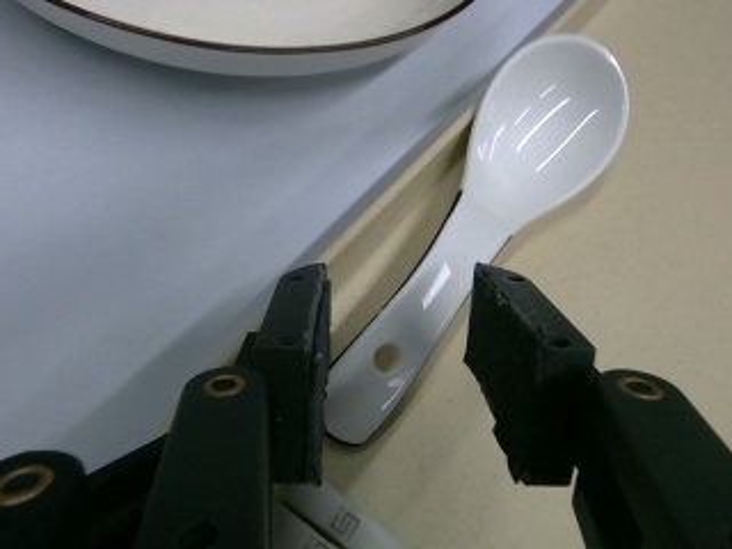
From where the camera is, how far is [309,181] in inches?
5.78

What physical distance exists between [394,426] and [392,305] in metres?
0.031

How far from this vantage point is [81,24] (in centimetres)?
11.3

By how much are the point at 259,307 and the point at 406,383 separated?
0.042 m

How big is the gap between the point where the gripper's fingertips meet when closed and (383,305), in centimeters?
1.9

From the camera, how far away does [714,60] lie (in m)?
0.216

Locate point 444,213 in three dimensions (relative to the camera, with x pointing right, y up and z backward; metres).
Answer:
(0.023, 0.018, -0.149)

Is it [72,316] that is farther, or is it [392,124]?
[392,124]

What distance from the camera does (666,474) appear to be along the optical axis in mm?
53

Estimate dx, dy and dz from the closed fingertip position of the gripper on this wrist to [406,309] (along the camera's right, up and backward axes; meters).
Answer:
(0.003, -0.002, -0.018)

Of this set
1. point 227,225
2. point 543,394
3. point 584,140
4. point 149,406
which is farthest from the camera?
point 584,140

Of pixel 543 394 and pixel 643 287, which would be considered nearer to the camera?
pixel 543 394

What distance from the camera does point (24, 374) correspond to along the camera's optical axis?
0.109 metres

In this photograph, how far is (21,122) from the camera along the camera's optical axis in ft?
0.436

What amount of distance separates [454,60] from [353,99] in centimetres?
4.6

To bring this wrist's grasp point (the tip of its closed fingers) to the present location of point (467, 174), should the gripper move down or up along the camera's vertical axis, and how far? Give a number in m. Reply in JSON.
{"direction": "up", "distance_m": 0.037}

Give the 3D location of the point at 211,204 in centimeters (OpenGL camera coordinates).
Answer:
(-4.3, 1.9, -13.7)

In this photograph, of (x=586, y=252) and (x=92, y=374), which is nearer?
(x=92, y=374)

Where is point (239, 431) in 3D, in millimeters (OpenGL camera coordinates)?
(-16, -19, -60)

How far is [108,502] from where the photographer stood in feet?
0.201

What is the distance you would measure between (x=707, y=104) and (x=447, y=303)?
0.507 ft

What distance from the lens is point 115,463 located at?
0.212 feet

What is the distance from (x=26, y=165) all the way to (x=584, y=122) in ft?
0.529

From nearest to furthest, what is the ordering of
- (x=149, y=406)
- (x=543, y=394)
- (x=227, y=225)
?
1. (x=543, y=394)
2. (x=149, y=406)
3. (x=227, y=225)

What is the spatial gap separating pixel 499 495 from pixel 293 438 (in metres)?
0.067

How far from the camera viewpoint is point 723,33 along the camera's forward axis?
0.744ft

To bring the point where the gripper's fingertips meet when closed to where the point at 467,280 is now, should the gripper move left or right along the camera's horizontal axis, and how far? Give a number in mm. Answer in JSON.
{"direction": "right", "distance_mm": 20}
